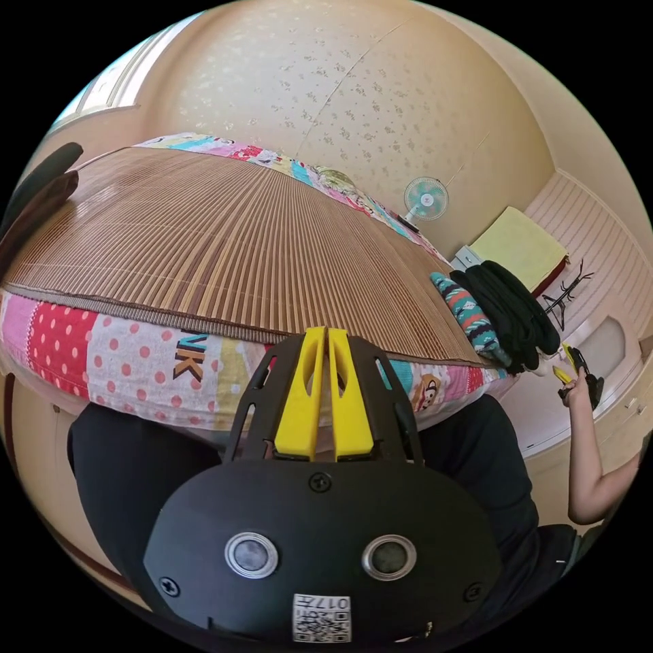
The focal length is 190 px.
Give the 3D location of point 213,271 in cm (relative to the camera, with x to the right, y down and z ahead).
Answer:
(-16.6, -8.8, 23.9)

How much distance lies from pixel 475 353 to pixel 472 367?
137 millimetres

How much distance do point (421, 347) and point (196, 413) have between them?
1.416ft

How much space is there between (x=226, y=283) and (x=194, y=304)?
5.8 cm

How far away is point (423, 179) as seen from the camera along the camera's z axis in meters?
1.319

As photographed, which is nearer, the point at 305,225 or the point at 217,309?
the point at 217,309

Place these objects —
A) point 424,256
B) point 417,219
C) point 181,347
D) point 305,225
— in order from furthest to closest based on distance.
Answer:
1. point 417,219
2. point 424,256
3. point 305,225
4. point 181,347

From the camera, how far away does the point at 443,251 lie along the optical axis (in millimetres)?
2173

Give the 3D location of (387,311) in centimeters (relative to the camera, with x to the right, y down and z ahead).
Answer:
(13.3, -4.8, 42.5)

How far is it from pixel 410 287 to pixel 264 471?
66.6 cm

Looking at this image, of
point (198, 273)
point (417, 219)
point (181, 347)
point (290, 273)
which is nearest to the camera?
point (181, 347)

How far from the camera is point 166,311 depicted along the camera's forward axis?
170 millimetres

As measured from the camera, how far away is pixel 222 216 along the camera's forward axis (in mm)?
336

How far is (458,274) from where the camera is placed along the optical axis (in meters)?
0.788

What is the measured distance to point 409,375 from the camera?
1.117 feet

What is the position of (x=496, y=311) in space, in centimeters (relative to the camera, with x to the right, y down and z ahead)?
(67.7, -8.5, 59.4)

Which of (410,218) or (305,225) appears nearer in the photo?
(305,225)

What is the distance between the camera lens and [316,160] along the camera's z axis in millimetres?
1369

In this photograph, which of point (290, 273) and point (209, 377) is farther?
point (290, 273)

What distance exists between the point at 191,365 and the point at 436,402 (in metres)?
0.463

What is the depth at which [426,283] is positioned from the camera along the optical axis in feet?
2.429

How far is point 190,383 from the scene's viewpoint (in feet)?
0.546

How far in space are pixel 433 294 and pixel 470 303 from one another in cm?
18.7
